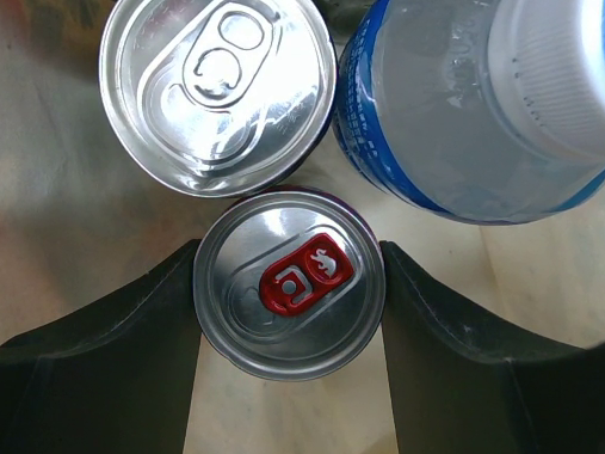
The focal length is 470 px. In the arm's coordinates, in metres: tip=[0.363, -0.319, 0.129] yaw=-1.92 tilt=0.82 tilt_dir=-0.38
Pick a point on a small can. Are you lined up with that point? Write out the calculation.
Small can: at (290, 287)
Where the gripper would land, going straight down: (293, 253)
Offset right in the image ~ -0.001 m
Offset up in the image ~ -0.004 m
Image right, in the arm's axes = (cos(yaw), sin(yaw)) = (cos(-1.92), sin(-1.92)) = (-0.342, -0.940)
Image up, in the arm's axes = (-sin(yaw), cos(yaw)) = (0.940, -0.342)
Move = offset right * image right + offset up * image up = -0.001 * (-0.342, -0.940) + (-0.004) * (0.940, -0.342) = (-0.003, 0.002) m
Target = tip + move = (0.363, -0.319) + (-0.003, 0.002) = (0.360, -0.317) m
Length of the move = sqrt((-0.003)**2 + 0.002**2) = 0.004 m
Lined up (within 0.02 m)? 0.004 < 0.02, so yes
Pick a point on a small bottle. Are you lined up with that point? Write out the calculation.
Small bottle: at (520, 62)
Where the gripper would land, going straight down: (293, 253)
Offset right in the image ~ 0.029 m
Offset up in the image ~ 0.040 m
Image right, in the arm's axes = (cos(yaw), sin(yaw)) = (cos(-1.92), sin(-1.92)) = (-0.342, -0.940)
Image up, in the arm's axes = (-sin(yaw), cos(yaw)) = (0.940, -0.342)
Move = offset right * image right + offset up * image up = 0.029 * (-0.342, -0.940) + 0.040 * (0.940, -0.342) = (0.028, -0.041) m
Target = tip + move = (0.363, -0.319) + (0.028, -0.041) = (0.391, -0.360) m
Length of the move = sqrt(0.028**2 + (-0.041)**2) = 0.050 m
Lined up (within 0.02 m)? 0.050 >= 0.02, so no
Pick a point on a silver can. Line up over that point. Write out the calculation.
Silver can: at (218, 63)
Where the gripper would land, going straight down: (293, 253)
Offset right in the image ~ -0.016 m
Offset up in the image ~ 0.050 m
Image right, in the arm's axes = (cos(yaw), sin(yaw)) = (cos(-1.92), sin(-1.92)) = (-0.342, -0.940)
Image up, in the arm's axes = (-sin(yaw), cos(yaw)) = (0.940, -0.342)
Move = offset right * image right + offset up * image up = -0.016 * (-0.342, -0.940) + 0.050 * (0.940, -0.342) = (0.052, -0.002) m
Target = tip + move = (0.363, -0.319) + (0.052, -0.002) = (0.415, -0.321) m
Length of the move = sqrt(0.052**2 + (-0.002)**2) = 0.052 m
Lined up to begin with (within 0.02 m)? 0.052 >= 0.02, so no
